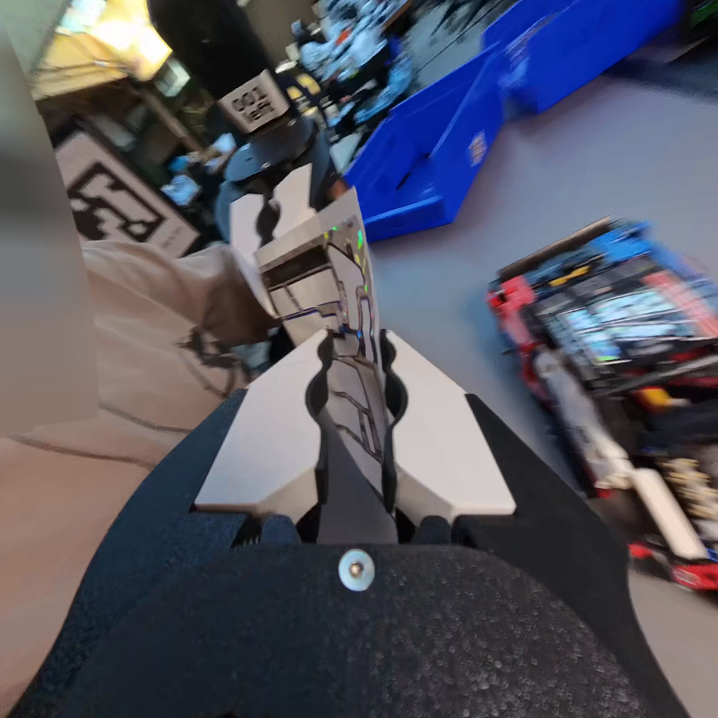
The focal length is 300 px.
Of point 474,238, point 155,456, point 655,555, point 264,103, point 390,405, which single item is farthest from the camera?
point 474,238

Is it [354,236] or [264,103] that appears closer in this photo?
[354,236]

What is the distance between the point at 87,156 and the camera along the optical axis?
1.977 ft

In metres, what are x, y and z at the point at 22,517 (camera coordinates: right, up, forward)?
(-0.225, -0.106, 0.201)

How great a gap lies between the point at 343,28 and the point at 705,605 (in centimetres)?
474.0

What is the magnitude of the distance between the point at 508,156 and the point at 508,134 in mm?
74

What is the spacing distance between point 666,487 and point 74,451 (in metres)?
0.396

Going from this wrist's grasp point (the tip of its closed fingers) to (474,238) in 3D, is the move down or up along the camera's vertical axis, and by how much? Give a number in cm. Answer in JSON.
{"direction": "up", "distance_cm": 14.8}

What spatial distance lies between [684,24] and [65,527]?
0.799m

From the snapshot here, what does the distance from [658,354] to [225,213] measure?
0.271m

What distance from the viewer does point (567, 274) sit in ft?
0.779

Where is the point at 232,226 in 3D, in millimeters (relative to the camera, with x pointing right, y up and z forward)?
(-82, 86, 196)

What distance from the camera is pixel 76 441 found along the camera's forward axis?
0.239 m

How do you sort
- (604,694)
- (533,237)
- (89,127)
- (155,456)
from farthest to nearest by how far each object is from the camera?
(89,127) → (533,237) → (155,456) → (604,694)

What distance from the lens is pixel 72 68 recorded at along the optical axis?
14.824 feet

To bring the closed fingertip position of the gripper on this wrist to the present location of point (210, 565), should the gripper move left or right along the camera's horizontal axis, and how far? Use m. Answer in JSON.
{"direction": "left", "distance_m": 0.025}

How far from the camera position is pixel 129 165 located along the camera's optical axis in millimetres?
652

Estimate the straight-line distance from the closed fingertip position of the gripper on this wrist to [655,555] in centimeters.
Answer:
19.2

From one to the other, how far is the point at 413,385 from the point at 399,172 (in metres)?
0.665

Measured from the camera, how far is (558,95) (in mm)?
458

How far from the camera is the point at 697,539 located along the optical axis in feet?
0.469

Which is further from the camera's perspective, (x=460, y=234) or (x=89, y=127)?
(x=89, y=127)

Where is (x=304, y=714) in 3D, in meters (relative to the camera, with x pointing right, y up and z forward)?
(-0.007, -0.043, 0.037)

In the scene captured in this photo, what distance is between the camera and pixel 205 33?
0.167 meters

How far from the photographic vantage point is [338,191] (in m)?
0.215

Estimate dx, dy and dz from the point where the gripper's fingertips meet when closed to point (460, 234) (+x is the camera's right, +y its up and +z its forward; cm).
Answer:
(14.4, 16.3, 27.7)

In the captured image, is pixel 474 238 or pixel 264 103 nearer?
pixel 264 103
